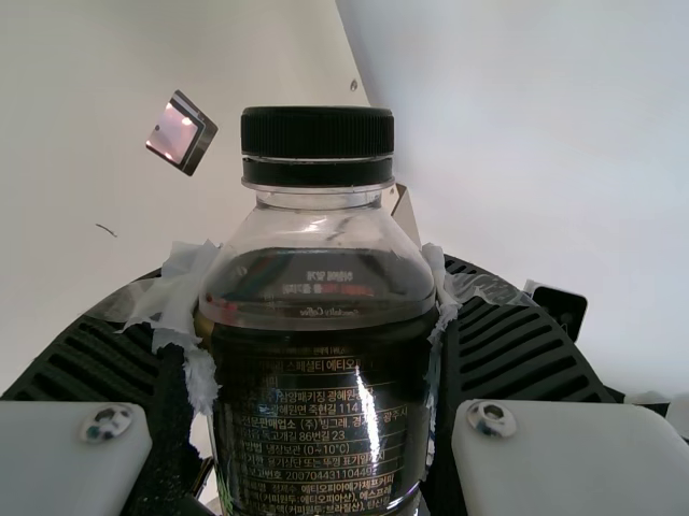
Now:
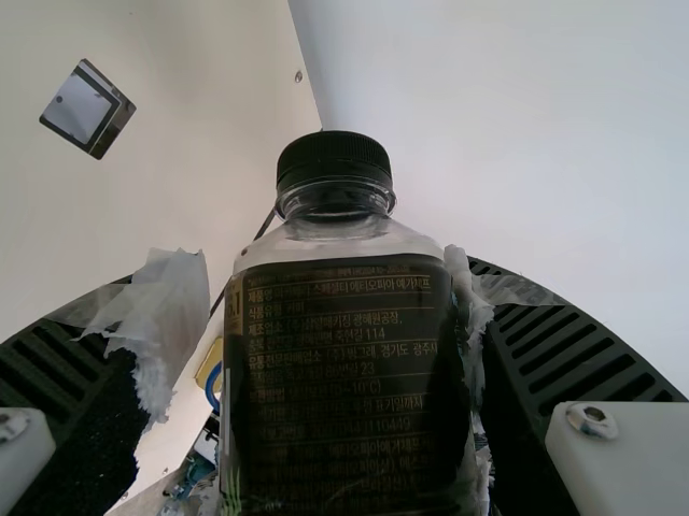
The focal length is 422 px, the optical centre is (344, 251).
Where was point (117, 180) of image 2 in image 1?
[204, 193]
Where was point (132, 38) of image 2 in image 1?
[212, 68]
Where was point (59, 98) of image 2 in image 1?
[157, 127]
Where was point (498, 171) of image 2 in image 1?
[561, 153]
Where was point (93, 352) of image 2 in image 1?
on the gripper
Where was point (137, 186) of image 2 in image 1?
[220, 198]
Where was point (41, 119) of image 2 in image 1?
[147, 145]
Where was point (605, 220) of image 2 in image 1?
[685, 193]
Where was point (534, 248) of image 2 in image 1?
[607, 230]
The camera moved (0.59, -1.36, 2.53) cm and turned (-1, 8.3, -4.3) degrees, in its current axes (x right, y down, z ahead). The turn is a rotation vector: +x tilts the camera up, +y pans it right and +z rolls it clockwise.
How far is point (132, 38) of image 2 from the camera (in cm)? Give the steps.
Match in image 1: (212, 68)
Lens distortion: small
Corrected for the turn = (212, 68) rotated by (1, -8.3, 4.3) degrees = (156, 36)
Disparity in x = 156 - 132 = 24 px
Pixels from centre = 156 - 344 = -188 px
Depth = (focal length × move right - pixels from centre × move ahead) / disparity = (422 × 0.59 - (-188) × 2.53) / 24 = (248.98 - (-475.64)) / 24 = 724.62 / 24 = 30.2 cm
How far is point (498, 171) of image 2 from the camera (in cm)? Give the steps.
Match in image 1: (561, 153)
Lens distortion: small
Corrected for the turn = (561, 153) rotated by (1, -8.3, 4.3) degrees = (496, 165)
Disparity in y = 165 - 171 = -6 px, too small to triangulate
Estimated depth ≈ 59.3 cm
